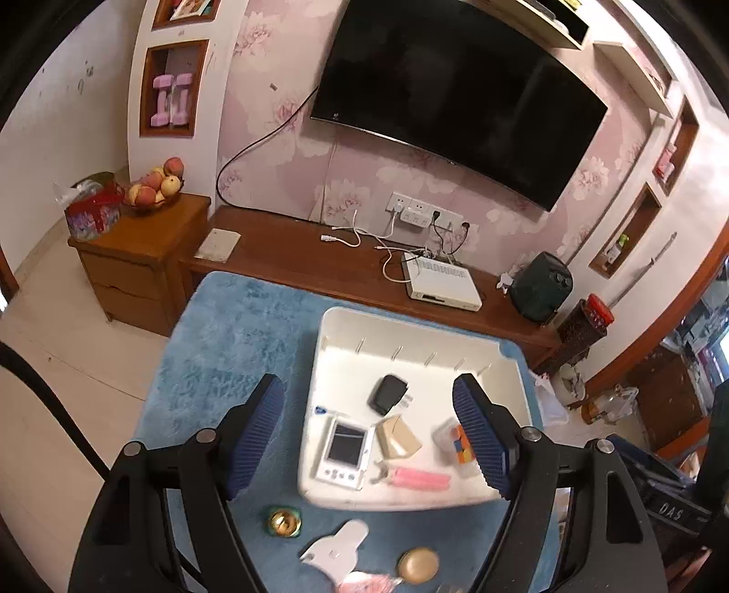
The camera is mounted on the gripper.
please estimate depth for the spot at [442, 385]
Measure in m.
0.430 metres.
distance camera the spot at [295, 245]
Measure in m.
1.011 metres.
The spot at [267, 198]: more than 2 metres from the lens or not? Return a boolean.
False
